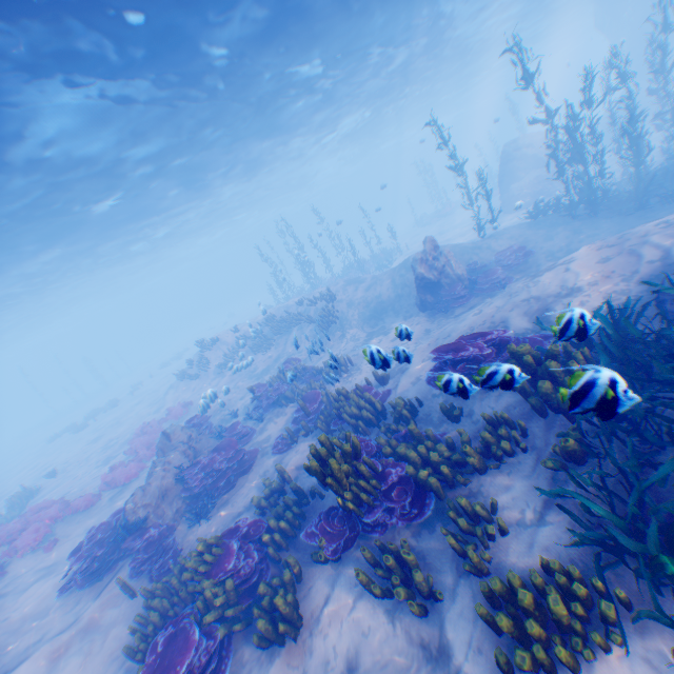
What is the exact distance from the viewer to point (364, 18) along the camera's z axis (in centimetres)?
1557

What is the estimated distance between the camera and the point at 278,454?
417 inches

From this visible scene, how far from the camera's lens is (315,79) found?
19.0m

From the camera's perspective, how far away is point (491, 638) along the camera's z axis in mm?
4121

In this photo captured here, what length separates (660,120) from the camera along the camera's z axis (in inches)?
599

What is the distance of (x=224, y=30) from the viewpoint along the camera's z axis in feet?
38.2

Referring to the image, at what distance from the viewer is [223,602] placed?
20.5 feet

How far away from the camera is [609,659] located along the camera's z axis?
3.50 m

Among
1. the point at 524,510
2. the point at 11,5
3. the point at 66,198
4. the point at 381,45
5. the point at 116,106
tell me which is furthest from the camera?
the point at 381,45

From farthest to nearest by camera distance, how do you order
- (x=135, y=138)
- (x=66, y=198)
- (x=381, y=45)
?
(x=381, y=45)
(x=66, y=198)
(x=135, y=138)

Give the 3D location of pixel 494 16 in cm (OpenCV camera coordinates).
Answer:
(1129, -2300, 2417)

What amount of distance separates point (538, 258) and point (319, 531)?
13.7m

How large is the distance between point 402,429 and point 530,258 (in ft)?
36.6

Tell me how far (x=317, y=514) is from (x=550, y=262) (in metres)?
12.8

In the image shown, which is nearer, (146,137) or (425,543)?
(425,543)

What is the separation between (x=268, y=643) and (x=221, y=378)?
17455 millimetres

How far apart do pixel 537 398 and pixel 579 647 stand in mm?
3153

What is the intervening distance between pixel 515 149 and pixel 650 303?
24.8 m

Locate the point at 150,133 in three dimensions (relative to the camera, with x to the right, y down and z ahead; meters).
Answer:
(-8.62, -9.40, 15.54)

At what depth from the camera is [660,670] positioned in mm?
3285

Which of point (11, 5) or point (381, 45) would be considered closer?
point (11, 5)

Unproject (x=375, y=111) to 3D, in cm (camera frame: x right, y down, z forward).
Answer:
(370, -2172, 3241)

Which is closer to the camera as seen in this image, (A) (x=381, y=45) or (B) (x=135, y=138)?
(B) (x=135, y=138)
